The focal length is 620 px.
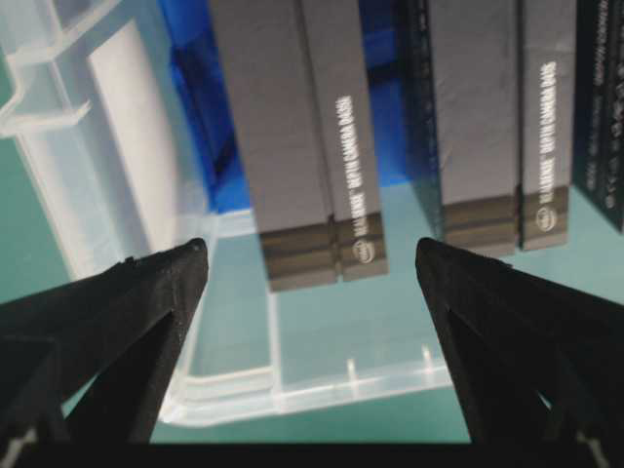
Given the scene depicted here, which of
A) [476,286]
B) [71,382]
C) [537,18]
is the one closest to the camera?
[71,382]

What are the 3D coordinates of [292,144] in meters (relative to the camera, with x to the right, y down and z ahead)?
(-0.004, -0.034, 0.248)

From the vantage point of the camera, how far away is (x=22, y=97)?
184 millimetres

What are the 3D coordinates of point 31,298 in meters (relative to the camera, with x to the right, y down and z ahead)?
(-0.049, 0.013, 0.112)

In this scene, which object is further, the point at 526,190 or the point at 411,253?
the point at 411,253

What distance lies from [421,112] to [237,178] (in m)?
0.118

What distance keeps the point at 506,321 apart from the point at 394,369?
0.143 meters

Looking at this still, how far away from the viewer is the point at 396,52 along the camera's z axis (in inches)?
12.45

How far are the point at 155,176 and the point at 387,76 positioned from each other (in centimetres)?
13.9

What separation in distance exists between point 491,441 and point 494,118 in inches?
6.23

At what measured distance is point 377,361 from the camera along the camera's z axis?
0.817ft

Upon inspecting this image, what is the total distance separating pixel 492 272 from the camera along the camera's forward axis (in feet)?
0.420

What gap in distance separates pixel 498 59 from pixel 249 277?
0.153 metres

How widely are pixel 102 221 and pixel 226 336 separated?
0.295 ft

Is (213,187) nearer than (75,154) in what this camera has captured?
No

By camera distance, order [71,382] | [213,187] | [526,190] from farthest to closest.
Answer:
[213,187]
[526,190]
[71,382]

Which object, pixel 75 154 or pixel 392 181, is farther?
pixel 392 181

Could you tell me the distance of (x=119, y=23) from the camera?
9.25 inches

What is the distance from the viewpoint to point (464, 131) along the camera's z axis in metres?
0.249

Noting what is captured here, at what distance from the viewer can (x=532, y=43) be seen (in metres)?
0.232

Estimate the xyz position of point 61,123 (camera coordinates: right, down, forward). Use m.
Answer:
(-0.073, -0.032, 0.189)

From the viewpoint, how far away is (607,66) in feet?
0.846

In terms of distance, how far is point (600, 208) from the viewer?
0.290 m
